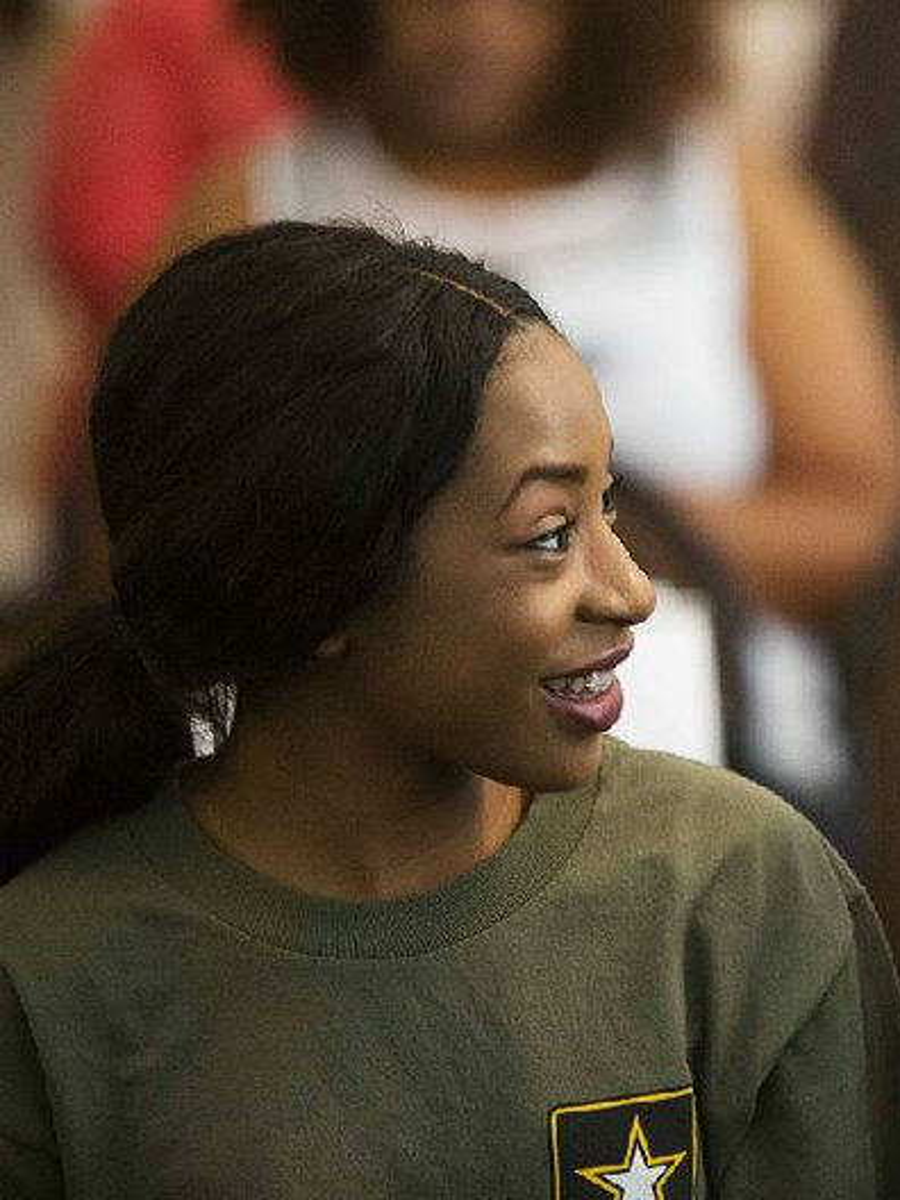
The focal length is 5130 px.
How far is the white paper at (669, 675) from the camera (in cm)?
579.3
